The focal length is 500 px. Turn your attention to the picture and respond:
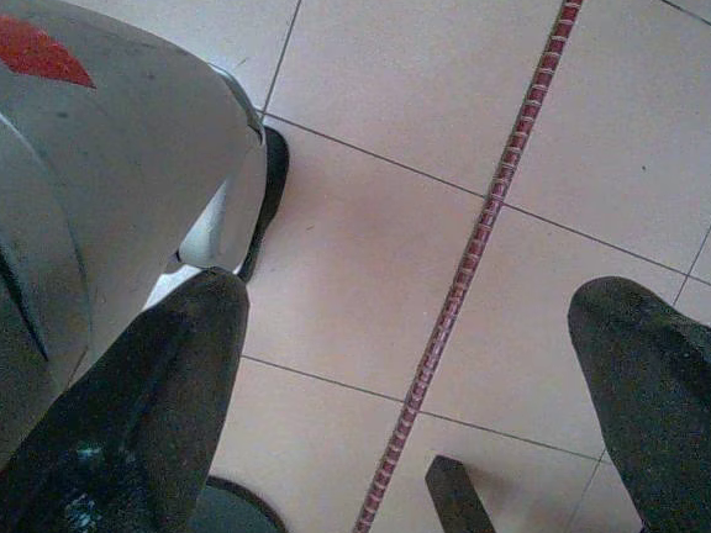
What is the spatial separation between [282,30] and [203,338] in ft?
1.83

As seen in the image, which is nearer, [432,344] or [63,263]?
[63,263]

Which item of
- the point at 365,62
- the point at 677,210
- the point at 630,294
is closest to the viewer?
the point at 630,294

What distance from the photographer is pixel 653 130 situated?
0.62m

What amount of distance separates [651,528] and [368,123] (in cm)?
55.8

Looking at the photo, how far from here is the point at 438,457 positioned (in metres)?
0.71

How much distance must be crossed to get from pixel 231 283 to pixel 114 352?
0.093 feet

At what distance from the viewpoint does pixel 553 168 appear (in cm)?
62.5

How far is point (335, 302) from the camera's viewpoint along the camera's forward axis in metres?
0.64

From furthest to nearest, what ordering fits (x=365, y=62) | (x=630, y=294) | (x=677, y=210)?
(x=677, y=210), (x=365, y=62), (x=630, y=294)

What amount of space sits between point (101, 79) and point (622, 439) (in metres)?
0.13

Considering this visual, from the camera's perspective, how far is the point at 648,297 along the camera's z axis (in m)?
0.08

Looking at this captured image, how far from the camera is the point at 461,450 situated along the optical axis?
2.343 ft

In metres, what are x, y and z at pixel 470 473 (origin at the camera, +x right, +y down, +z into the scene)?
(0.171, 0.305, 0.725)

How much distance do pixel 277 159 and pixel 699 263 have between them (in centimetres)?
59.6

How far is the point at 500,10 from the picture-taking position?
0.57 meters

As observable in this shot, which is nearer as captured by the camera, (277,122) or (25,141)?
(25,141)

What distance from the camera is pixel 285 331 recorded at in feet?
2.11

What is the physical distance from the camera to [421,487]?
724 mm

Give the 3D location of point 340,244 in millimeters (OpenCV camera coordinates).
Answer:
(-19, -28, 624)

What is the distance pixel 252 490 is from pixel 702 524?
712 mm

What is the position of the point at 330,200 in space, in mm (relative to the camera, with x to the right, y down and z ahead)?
(-31, -82, 610)

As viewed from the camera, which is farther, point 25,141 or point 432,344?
point 432,344
